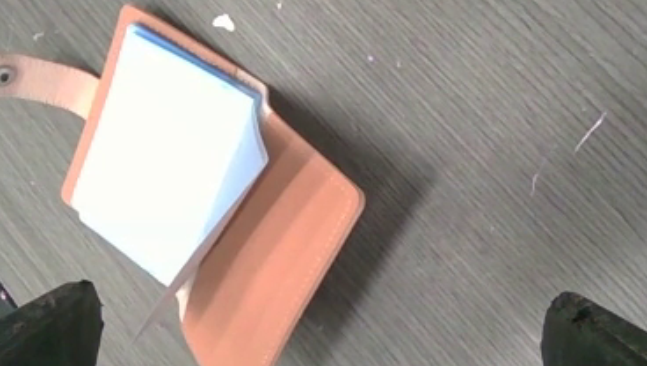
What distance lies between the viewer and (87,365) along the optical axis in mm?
144

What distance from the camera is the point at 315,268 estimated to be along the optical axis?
0.265 meters

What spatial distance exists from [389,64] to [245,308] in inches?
4.20

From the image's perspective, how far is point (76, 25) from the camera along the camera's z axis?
0.356 metres

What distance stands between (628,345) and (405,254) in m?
0.184

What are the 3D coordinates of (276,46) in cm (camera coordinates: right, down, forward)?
(-1.9, -5.5, 30.9)

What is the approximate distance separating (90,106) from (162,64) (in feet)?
0.162

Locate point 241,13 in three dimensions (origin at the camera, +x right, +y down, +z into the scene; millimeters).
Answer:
(-33, -69, 315)

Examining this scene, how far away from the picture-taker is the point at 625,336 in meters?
0.114

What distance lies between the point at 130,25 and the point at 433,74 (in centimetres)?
13.1

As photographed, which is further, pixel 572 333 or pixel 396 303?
pixel 396 303

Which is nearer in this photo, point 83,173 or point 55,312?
point 55,312

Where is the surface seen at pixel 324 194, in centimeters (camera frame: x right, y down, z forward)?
(0.0, 0.4, 26.3)

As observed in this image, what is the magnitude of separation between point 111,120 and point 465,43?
160mm

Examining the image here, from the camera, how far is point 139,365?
360mm

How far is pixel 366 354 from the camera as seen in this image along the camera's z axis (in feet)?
1.001

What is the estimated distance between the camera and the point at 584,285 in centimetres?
26.4

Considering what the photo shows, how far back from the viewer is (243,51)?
12.46 inches

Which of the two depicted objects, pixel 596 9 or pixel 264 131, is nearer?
pixel 596 9

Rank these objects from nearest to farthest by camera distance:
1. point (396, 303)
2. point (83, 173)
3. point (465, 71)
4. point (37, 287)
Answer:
point (465, 71) → point (396, 303) → point (83, 173) → point (37, 287)

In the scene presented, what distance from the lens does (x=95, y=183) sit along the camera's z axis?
0.352 m

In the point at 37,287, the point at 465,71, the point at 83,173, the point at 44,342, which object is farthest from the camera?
the point at 37,287

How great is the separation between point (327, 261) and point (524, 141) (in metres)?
0.081
